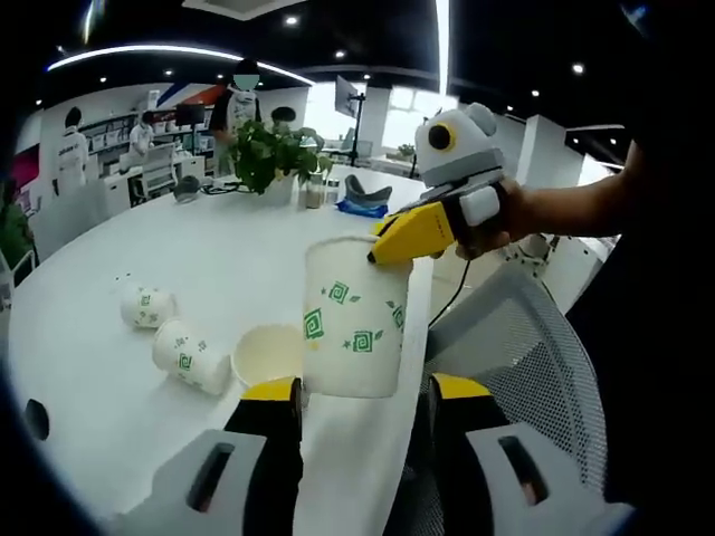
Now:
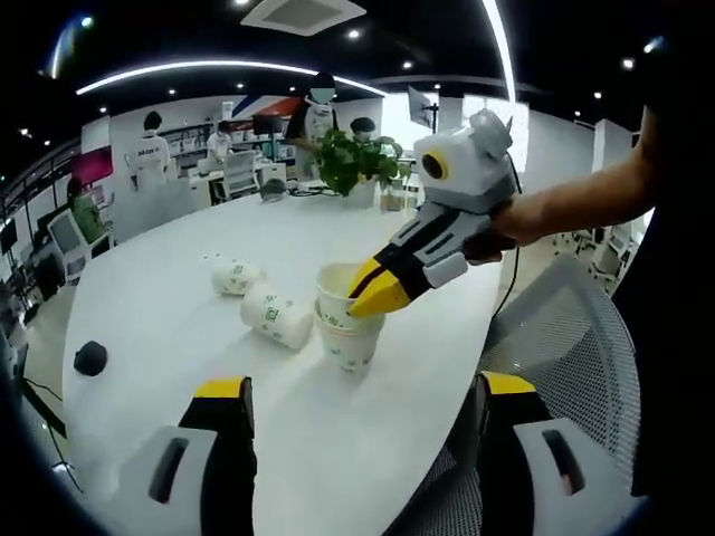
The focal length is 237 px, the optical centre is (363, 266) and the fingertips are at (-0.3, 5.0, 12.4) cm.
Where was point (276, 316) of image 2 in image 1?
[190, 363]
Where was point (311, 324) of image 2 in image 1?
[229, 367]
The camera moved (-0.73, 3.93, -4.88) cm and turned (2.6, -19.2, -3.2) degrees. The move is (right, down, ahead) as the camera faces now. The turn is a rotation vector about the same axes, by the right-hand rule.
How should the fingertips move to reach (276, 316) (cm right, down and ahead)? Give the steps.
Same point in image 1: (190, 363)
Lens distortion: too large to triangulate
Estimated depth ≈ 27.4 cm
Right of the camera ≈ -10.7 cm
Down from the camera ≈ 6.1 cm
From the fingertips = (right, down, depth) − fingertips = (-10.7, 6.1, 27.4) − (-0.3, 5.0, 12.4) = (-10.4, 1.1, 15.0) cm
Would the fingertips close on that exact spot? no
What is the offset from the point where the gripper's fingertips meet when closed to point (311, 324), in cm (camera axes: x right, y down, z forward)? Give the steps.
Same point in image 1: (229, 367)
Lens distortion: too large to triangulate
Estimated depth ≈ 30.8 cm
Right of the camera ≈ -7.0 cm
Down from the camera ≈ 7.8 cm
From the fingertips = (right, down, depth) − fingertips = (-7.0, 7.8, 30.8) − (-0.3, 5.0, 12.4) = (-6.7, 2.8, 18.4) cm
Would the fingertips close on that exact spot? no
